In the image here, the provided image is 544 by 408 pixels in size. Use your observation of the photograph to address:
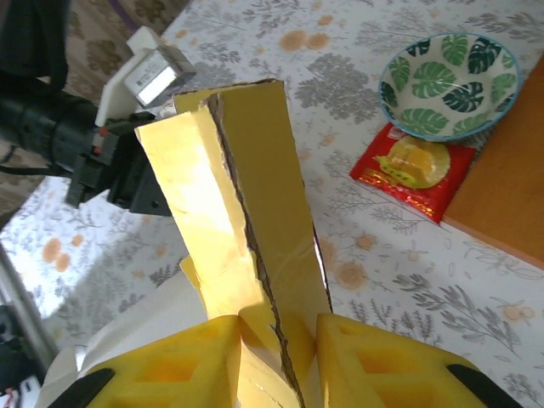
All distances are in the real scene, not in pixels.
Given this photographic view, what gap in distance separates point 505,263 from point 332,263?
0.512 ft

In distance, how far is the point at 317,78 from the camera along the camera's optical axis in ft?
1.470

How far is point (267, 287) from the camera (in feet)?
0.257

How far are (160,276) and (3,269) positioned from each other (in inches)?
12.88

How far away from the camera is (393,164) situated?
35.1 cm

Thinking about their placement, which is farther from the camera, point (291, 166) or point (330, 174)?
point (330, 174)

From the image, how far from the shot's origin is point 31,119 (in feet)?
0.794

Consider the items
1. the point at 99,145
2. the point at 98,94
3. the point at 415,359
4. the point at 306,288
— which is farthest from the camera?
the point at 98,94

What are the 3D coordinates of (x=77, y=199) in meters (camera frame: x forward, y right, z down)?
(0.234, -0.140, -0.003)

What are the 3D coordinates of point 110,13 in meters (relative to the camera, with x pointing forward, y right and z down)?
(0.617, -0.309, -0.358)

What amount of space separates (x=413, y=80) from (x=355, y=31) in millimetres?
139

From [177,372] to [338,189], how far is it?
12.85 inches

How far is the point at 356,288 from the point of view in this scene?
33.3 cm

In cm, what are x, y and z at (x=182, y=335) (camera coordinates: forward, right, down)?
(7.7, -2.2, 3.1)

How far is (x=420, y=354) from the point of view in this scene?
6.7 cm

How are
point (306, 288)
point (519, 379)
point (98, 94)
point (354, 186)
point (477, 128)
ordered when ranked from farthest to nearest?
point (98, 94), point (354, 186), point (477, 128), point (519, 379), point (306, 288)

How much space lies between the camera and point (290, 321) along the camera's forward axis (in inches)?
3.34

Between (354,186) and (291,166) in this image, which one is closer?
(291,166)

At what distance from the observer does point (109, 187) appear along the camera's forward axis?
0.252 meters

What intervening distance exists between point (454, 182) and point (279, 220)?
29.7 cm

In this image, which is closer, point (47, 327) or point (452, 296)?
point (452, 296)

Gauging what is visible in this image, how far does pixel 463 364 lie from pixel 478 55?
36.0 centimetres

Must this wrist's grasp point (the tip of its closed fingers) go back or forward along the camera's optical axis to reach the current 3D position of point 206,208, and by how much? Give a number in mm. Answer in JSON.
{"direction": "back", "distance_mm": 17}

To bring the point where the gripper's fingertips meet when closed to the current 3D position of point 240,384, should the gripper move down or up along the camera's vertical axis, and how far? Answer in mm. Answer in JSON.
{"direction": "down", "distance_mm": 22}

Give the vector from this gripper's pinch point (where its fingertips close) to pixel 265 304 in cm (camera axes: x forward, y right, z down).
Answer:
(-1.4, -0.3, -1.1)

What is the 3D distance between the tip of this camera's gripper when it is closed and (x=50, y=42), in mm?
254

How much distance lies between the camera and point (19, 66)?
0.742 feet
